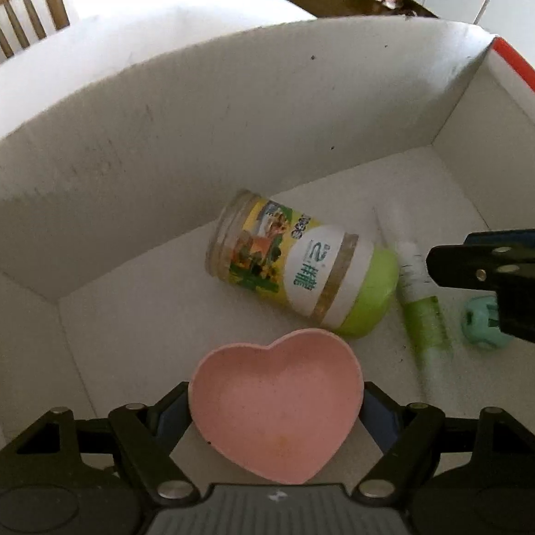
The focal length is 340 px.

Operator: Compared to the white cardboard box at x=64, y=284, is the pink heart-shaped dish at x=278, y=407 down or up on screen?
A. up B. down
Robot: B.
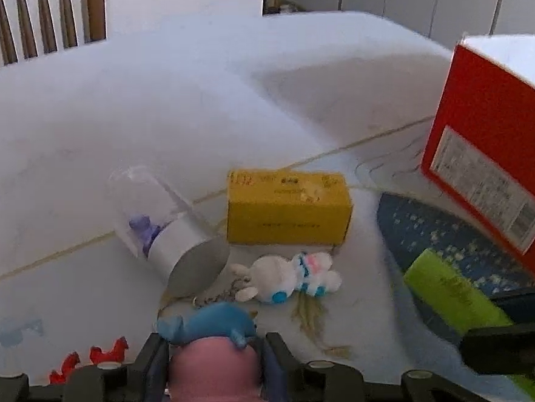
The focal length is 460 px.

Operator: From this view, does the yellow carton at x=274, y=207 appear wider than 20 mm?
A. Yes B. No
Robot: A.
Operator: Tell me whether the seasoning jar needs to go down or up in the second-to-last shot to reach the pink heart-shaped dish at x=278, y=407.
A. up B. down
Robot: B.
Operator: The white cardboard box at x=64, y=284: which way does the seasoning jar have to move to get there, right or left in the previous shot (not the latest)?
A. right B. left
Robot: B.
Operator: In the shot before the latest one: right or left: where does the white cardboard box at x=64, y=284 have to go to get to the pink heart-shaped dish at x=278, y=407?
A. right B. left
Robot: A.
